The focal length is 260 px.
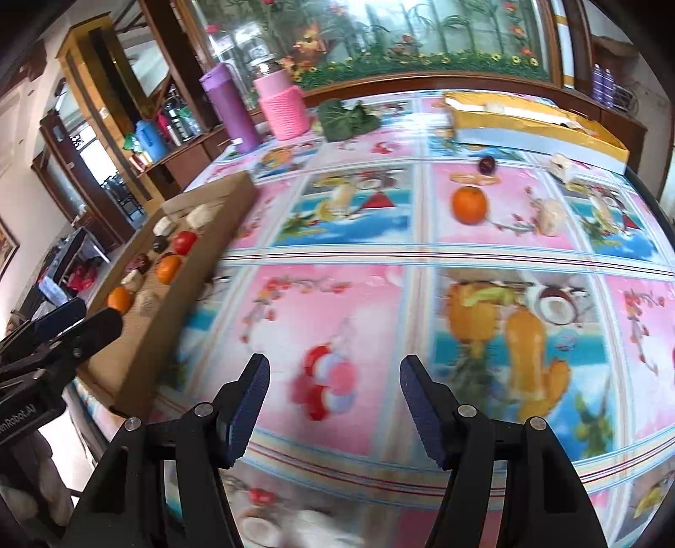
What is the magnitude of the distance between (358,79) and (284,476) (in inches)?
55.47

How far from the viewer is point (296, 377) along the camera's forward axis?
0.148m

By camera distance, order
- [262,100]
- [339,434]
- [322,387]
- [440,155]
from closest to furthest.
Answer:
[339,434] < [322,387] < [440,155] < [262,100]

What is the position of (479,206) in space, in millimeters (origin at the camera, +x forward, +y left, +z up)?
(167, -111, 64)

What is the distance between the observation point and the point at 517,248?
6.16 inches

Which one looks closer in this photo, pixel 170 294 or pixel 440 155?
pixel 170 294

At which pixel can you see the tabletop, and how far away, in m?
[337, 321], 0.165 m

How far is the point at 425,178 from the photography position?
0.772ft

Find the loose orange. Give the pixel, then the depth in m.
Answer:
[469, 204], 0.170 m

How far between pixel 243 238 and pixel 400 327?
19.1 cm

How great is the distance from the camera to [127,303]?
0.808ft

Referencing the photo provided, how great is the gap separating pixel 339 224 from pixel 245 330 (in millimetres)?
120

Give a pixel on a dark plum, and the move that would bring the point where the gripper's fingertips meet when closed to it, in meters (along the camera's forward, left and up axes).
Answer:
[487,164], offset (0.076, -0.154, 0.164)

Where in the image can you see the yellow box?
[536, 126]

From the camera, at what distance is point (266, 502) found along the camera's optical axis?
10.2cm

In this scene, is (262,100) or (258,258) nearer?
(258,258)

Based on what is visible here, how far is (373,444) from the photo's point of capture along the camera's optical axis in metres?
0.113

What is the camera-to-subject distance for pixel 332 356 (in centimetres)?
15.1

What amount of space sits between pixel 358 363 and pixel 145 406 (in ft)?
0.569

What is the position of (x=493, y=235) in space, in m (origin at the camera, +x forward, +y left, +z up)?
(0.170, -0.124, 0.043)

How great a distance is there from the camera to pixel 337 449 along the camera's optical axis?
0.116m
